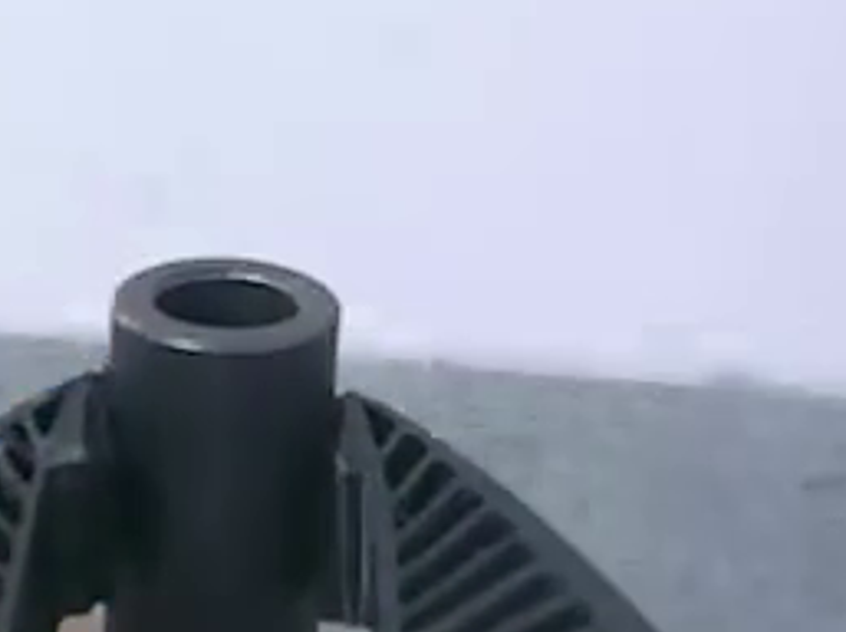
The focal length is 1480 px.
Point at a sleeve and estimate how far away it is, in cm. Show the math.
Pixel: (225, 518)
Opposite edges: (120, 497), (334, 497)
Size in pixels = 334 - 120 = 214 px
Real size ≈ 1.6 cm
Distance = focal length × real size / size in pixels = 1480 × 1.6 / 214 = 11.1 cm
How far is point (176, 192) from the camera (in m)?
0.356
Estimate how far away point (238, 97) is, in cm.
34.3
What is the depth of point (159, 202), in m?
0.358
